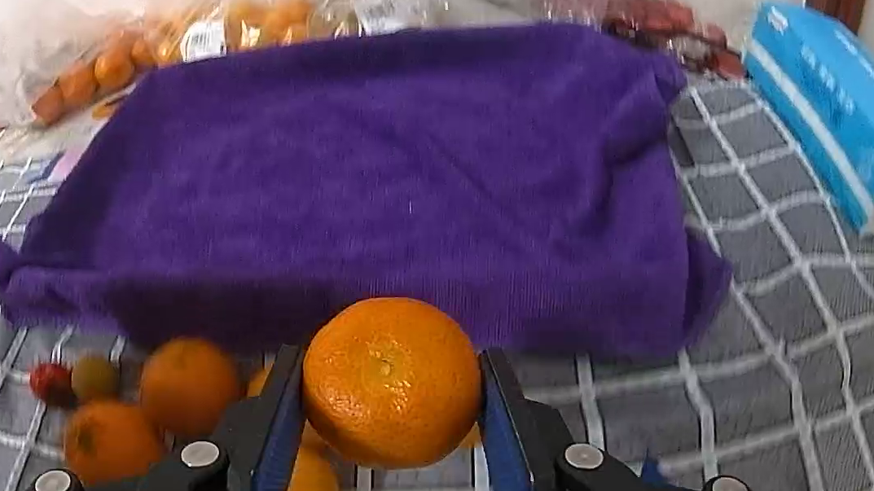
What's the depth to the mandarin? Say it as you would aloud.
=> Ten centimetres.
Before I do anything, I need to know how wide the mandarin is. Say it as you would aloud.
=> Four centimetres.
